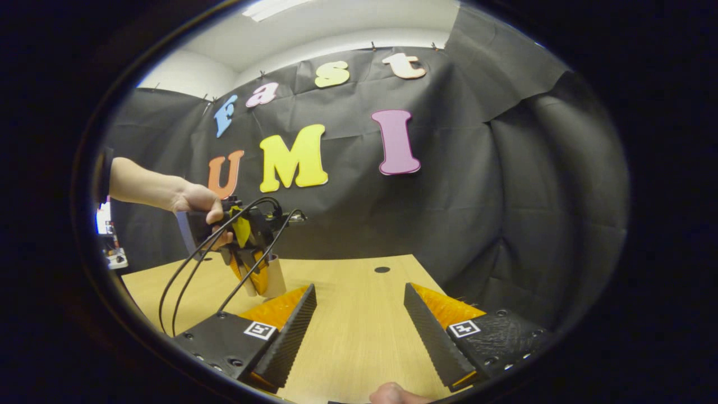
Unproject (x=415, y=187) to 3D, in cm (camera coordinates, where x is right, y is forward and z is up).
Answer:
(20.1, 64.7, 8.6)

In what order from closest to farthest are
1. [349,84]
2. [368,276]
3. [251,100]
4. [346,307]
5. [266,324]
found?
[266,324] < [346,307] < [368,276] < [349,84] < [251,100]

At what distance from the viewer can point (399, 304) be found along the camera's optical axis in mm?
353

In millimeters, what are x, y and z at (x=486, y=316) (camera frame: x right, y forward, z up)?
(69, 62, -68)

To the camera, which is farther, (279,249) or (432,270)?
(279,249)

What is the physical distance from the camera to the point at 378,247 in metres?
0.706

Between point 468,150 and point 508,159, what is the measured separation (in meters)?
0.178

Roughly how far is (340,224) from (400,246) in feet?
0.857

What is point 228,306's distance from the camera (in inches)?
11.69

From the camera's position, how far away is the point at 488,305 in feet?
1.826

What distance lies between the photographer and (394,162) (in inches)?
25.05

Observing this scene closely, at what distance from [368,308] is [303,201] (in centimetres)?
54.3

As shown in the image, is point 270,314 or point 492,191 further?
point 492,191

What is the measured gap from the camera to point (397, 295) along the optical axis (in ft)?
1.291

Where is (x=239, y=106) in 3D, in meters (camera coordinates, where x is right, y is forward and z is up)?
(-0.830, 0.802, 0.774)

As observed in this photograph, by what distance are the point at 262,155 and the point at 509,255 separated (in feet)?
4.047

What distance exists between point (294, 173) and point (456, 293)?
37.28 inches

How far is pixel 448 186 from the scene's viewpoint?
2.047 feet

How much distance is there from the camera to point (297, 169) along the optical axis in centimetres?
73.6

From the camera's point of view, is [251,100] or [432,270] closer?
[432,270]

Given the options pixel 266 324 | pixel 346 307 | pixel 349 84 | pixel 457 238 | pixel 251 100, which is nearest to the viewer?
pixel 266 324

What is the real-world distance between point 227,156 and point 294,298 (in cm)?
111.5

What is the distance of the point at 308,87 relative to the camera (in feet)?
2.432
